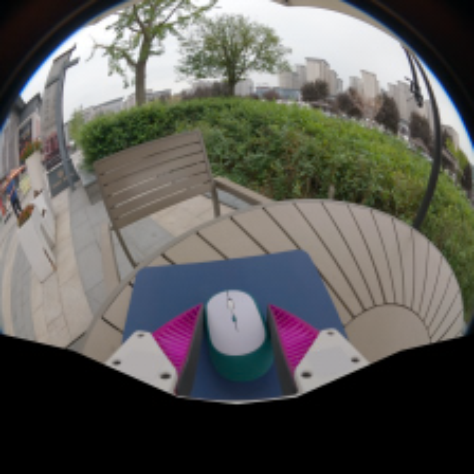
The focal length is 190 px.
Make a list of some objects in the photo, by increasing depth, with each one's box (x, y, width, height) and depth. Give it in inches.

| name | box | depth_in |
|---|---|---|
| blue mouse pad | [123, 250, 222, 150] | 9.0 |
| brown slatted chair | [93, 131, 178, 159] | 23.2 |

